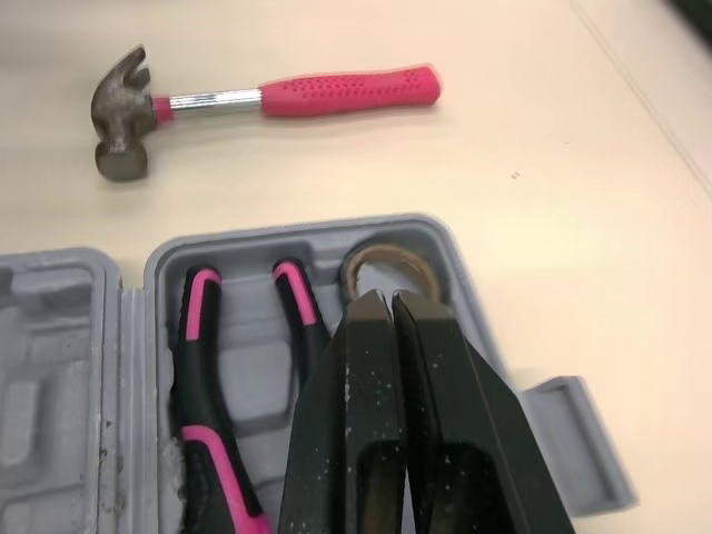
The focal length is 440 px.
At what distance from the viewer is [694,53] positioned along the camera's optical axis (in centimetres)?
33.0

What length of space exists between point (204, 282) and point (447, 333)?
0.11 metres

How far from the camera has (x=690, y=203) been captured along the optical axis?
249 millimetres

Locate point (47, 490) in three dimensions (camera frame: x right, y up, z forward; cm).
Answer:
(-9.3, -6.6, 13.1)

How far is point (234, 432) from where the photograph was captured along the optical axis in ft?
0.48

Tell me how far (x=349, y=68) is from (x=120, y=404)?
216mm

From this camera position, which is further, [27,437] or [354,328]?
[27,437]

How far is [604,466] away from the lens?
129 millimetres

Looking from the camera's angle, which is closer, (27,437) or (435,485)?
(435,485)

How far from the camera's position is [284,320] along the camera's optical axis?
17.0 centimetres

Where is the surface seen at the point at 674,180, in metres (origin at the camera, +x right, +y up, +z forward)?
(0.191, 0.054, 0.256)

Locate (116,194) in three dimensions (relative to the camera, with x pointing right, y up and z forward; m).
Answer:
(-0.107, 0.034, 0.193)

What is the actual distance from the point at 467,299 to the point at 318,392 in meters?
0.11

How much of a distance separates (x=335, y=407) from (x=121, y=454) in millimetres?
95

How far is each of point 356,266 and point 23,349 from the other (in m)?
0.12

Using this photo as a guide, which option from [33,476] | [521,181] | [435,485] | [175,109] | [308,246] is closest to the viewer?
[435,485]

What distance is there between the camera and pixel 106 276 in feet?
0.49

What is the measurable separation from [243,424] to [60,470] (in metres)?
0.06

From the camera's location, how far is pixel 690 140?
0.28 m

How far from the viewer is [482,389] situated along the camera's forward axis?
0.210 ft

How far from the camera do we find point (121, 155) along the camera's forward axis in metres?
0.19

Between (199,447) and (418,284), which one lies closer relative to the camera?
(199,447)

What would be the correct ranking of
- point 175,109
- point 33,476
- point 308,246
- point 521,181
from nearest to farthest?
point 33,476 < point 308,246 < point 175,109 < point 521,181
